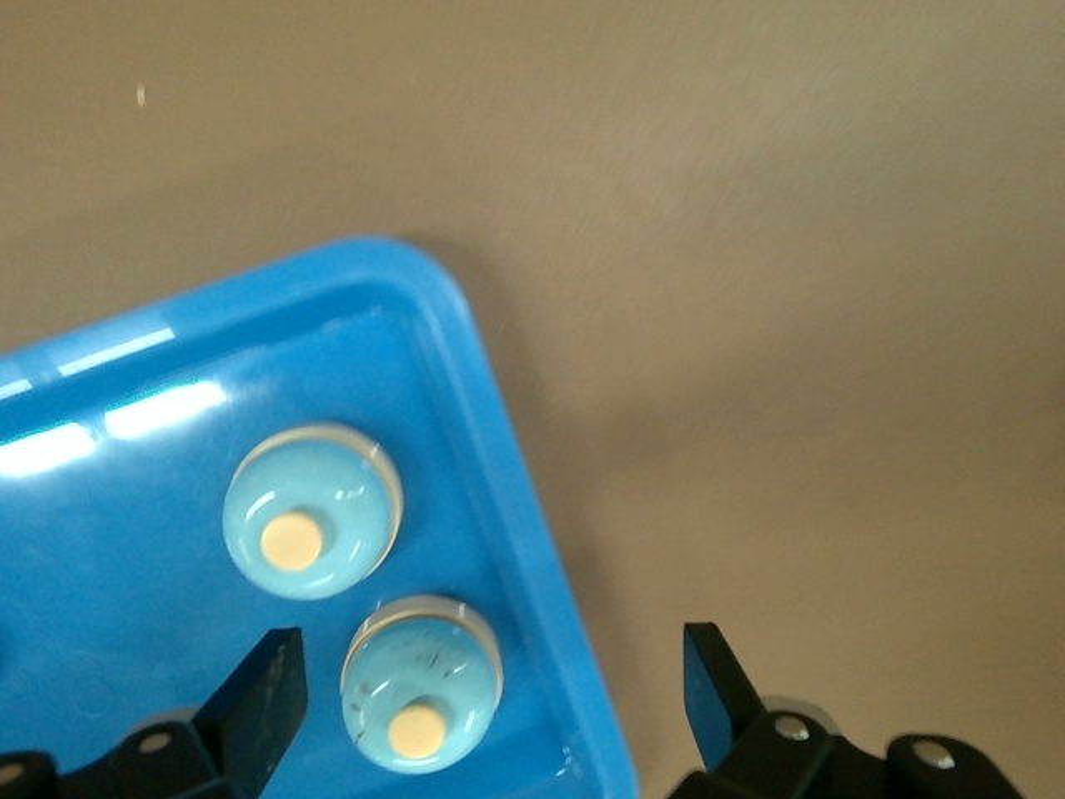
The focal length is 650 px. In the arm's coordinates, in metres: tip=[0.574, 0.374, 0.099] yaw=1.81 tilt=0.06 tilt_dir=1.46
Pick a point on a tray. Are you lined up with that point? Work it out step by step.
Tray: pixel (130, 415)
Where the gripper would land: (492, 532)
Gap right in the picture: about -0.138 m
Gap up in the picture: about 0.046 m
Picture right, in the arm's axes = (cos(yaw), sin(yaw)) = (cos(1.81), sin(1.81)) = (-0.237, 0.972)
Picture up, in the arm's axes = (-sin(yaw), cos(yaw)) = (-0.972, -0.237)
Move = gap right * picture right + gap up * picture up = -0.138 * (-0.237, 0.972) + 0.046 * (-0.972, -0.237) = (-0.012, -0.145) m
Goal = tip + move = (0.574, 0.374) + (-0.012, -0.145) = (0.562, 0.229) m
Distance to move = sqrt((-0.012)^2 + (-0.145)^2) = 0.145 m
Lined up (within 0.02 m)? 0.145 >= 0.02, so no
